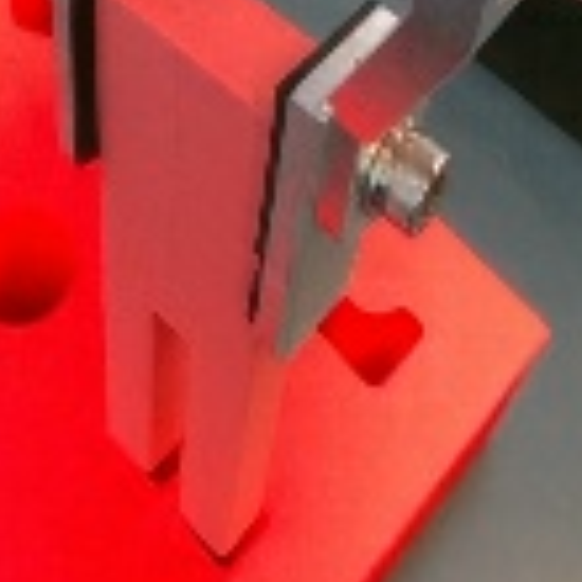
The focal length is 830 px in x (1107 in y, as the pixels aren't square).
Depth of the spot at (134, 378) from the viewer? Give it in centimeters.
around 17.4 cm
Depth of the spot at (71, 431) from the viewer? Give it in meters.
around 0.221 m
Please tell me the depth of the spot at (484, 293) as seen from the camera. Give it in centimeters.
around 27.0 cm
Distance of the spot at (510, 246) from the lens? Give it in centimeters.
around 35.1 cm
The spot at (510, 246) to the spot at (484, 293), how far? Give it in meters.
around 0.086 m
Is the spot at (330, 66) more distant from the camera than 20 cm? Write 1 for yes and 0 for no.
0
